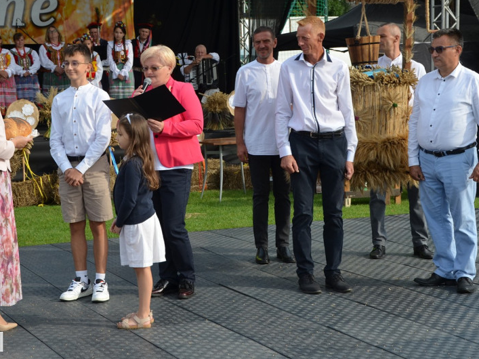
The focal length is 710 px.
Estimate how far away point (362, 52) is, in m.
6.230
